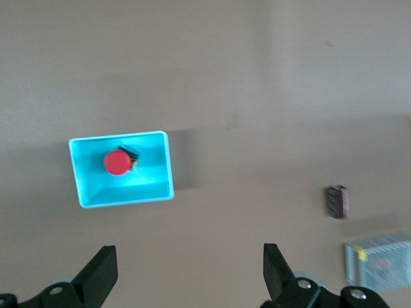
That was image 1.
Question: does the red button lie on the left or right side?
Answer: Left.

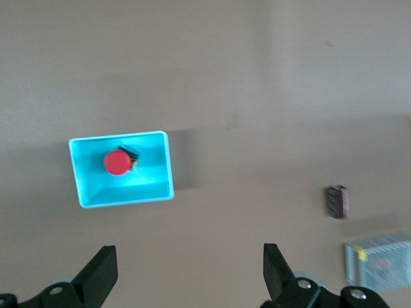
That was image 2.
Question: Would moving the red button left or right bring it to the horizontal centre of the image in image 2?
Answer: Right.

